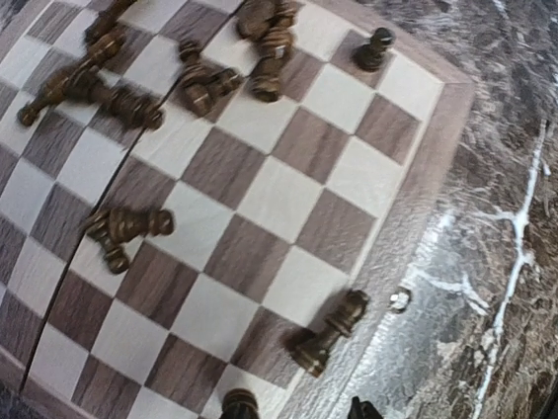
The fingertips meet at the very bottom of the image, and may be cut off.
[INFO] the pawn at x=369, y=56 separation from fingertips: 0.164 meters
